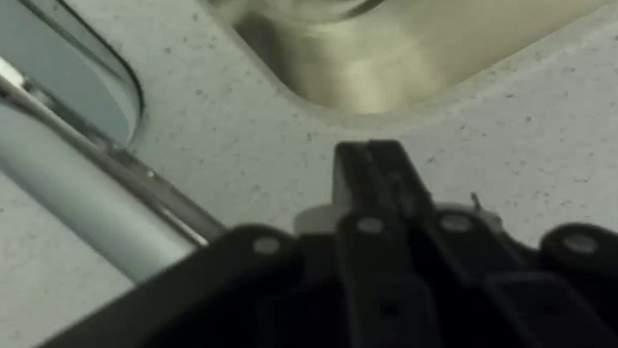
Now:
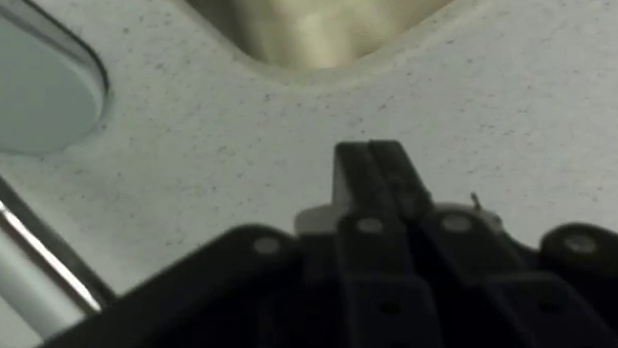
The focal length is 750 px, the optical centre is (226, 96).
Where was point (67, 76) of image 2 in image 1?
[101, 92]
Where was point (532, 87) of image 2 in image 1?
[592, 155]
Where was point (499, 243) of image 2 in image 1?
on the gripper
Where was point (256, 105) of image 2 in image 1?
[294, 145]
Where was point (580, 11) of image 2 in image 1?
out of view
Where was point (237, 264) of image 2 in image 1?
on the gripper
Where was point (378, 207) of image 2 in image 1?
on the gripper
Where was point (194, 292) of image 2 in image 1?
on the gripper
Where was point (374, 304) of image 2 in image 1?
on the gripper
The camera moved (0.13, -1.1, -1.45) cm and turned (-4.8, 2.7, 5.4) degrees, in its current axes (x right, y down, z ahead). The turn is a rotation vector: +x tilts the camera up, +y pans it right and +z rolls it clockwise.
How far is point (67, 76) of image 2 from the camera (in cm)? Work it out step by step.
Match in image 1: (101, 92)
Lens distortion: small
With the camera's turn undone = (101, 92) rotated by (4.8, -2.7, -5.4) degrees = (61, 42)
Disparity in y = 42 - 76 = -34 px
Pixels from centre = 42 - 96 = -54 px
Depth = (focal length · move down - pixels from centre · move ahead) / disparity = (750 · (-1.1) - (-54) · (-1.45)) / (-34) = (-825 - 78.3) / (-34) = -903.3 / (-34) = 26.6 cm
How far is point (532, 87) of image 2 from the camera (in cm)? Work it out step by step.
Match in image 1: (592, 155)
Lens distortion: small
With the camera's turn undone = (592, 155) rotated by (4.8, -2.7, -5.4) degrees = (550, 59)
Disparity in y = 59 - 87 = -28 px
Pixels from centre = 59 - 96 = -37 px
Depth = (focal length · move down - pixels from centre · move ahead) / disparity = (750 · (-1.1) - (-37) · (-1.45)) / (-28) = (-825 - 53.65) / (-28) = -878.65 / (-28) = 31.4 cm
